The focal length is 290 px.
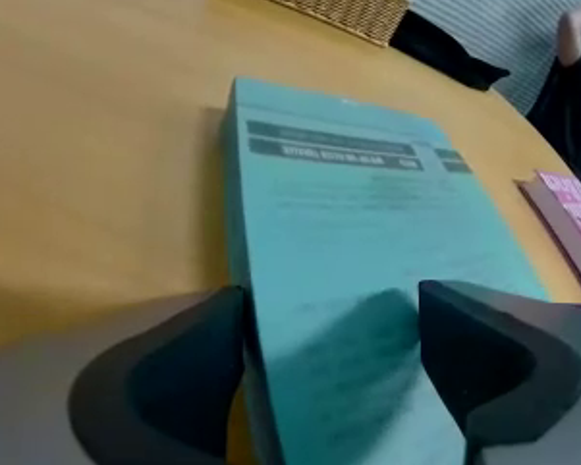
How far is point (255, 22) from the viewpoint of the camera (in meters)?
0.273

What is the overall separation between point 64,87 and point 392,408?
0.230 meters

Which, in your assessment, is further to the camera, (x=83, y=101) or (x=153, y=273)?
(x=83, y=101)

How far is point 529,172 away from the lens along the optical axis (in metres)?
0.315

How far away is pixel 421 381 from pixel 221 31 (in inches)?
11.92

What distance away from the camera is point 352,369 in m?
0.092

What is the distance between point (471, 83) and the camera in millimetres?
439

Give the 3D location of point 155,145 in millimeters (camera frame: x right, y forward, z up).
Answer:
(-75, 151, 44)

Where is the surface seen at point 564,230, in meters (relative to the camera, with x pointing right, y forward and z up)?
(0.281, 0.233, -0.017)

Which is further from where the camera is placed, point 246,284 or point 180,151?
point 180,151

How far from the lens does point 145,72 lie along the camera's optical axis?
6.91 inches

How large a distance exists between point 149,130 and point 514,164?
40.3cm

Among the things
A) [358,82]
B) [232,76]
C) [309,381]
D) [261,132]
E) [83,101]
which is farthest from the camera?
[358,82]

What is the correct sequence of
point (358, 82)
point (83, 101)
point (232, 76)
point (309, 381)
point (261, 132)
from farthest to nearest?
point (358, 82), point (232, 76), point (83, 101), point (261, 132), point (309, 381)

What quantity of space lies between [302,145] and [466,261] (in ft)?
0.279

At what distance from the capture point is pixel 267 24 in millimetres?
279

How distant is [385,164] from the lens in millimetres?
122

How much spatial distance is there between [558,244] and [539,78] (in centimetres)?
110.2

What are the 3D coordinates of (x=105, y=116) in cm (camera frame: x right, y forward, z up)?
(-10.9, 14.8, 6.0)

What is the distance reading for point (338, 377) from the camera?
91 millimetres

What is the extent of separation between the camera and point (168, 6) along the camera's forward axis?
23.2cm

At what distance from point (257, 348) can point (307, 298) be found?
0.023m

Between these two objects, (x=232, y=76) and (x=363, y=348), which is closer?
(x=363, y=348)
